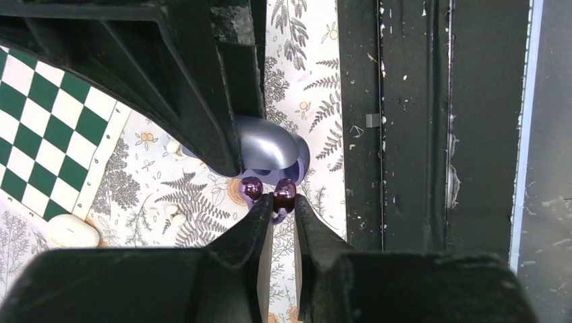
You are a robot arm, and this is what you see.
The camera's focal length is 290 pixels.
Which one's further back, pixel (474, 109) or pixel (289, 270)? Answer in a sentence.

Pixel (289, 270) is further.

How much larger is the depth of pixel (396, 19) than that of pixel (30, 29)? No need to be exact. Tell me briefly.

About 157 mm.

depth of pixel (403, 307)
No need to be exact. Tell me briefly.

30 mm from the camera.

